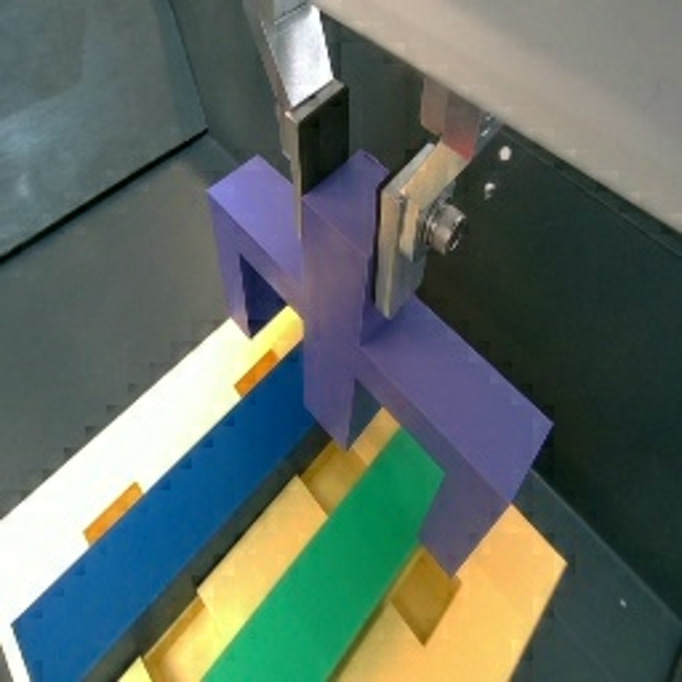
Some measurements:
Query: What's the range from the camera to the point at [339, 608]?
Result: 7.4 inches
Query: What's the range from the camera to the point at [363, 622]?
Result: 7.3 inches
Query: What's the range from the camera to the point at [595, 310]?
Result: 9.6 inches
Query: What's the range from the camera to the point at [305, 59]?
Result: 4.9 inches
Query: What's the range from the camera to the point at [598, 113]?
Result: 2.4 inches
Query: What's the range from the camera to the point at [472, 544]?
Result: 6.3 inches
